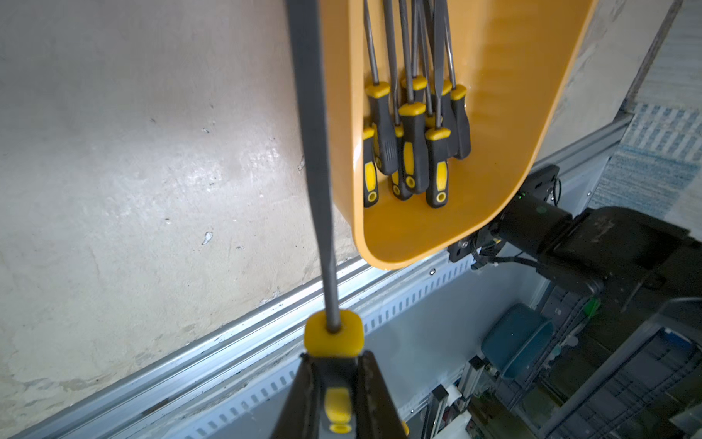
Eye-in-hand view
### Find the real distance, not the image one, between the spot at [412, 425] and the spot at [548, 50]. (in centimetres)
77.4 centimetres

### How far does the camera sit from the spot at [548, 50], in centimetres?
17.7 centimetres

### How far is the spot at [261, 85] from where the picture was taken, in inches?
5.6 inches

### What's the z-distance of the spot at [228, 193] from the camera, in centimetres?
16.2 centimetres

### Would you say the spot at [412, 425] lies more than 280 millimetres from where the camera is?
yes

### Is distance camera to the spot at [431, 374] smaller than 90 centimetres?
yes

